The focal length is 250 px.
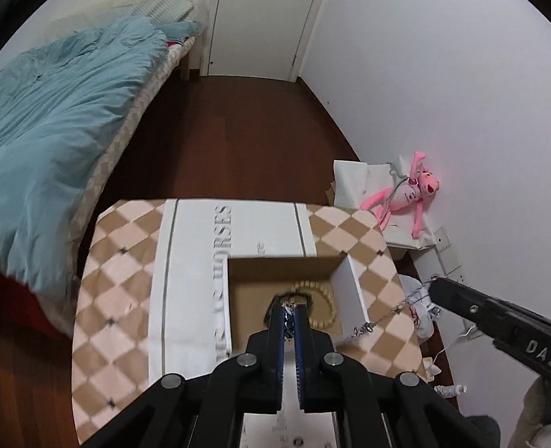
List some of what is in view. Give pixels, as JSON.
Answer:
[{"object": "thin chain", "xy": [394, 310]}]

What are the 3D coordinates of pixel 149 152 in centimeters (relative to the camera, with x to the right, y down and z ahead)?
(-67.1, -39.3, 114.6)

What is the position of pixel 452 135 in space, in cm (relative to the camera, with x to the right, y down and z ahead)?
(63.9, -34.6, 68.3)

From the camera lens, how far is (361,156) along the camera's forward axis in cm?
129.6

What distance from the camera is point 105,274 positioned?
0.312 metres

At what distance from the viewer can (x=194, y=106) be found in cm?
151.5

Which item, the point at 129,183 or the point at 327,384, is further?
the point at 129,183

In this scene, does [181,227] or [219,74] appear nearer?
[181,227]

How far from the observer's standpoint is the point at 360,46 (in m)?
1.138

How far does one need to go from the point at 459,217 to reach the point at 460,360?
0.539 m

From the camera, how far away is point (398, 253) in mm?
886

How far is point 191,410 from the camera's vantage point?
0.191ft

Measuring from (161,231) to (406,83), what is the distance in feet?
3.716

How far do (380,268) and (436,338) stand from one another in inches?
25.81

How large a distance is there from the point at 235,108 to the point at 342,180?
1.039m

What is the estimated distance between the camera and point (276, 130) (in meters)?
1.482

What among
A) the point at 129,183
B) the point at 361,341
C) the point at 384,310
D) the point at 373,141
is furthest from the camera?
the point at 373,141

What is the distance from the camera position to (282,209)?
46.4 cm
